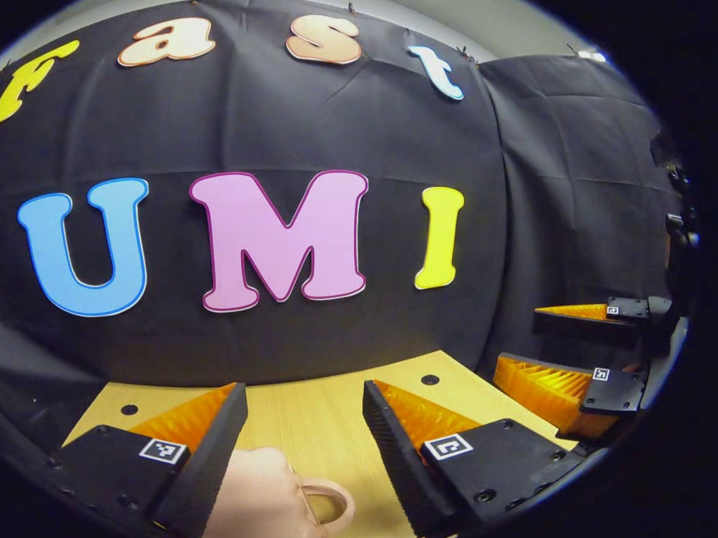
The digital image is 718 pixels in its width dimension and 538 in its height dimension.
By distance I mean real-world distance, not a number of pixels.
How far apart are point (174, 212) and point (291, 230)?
244mm

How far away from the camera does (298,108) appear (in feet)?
1.553

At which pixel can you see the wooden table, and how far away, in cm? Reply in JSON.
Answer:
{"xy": [310, 420], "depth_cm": 52.9}

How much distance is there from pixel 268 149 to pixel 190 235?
0.846 feet

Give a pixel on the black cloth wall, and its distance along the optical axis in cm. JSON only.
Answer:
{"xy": [285, 349], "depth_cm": 61.2}

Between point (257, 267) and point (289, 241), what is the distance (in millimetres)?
91

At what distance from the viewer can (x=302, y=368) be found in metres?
0.644

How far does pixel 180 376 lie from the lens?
0.517m

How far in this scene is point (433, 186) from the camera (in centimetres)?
65.9

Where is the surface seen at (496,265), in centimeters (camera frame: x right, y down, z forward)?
(48.6, -1.1, 84.4)

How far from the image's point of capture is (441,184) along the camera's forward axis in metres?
0.670

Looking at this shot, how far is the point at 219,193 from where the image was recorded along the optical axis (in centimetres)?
44.1

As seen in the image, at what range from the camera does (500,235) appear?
0.820 meters

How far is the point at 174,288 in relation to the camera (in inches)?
18.06

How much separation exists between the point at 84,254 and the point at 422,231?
81.8cm

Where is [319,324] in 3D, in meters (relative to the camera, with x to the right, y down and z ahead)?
(-0.092, 0.153, 0.627)

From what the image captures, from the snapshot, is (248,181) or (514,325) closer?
(248,181)

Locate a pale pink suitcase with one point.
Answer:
(261, 499)

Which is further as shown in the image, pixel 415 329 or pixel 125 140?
pixel 415 329

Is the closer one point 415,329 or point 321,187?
point 321,187
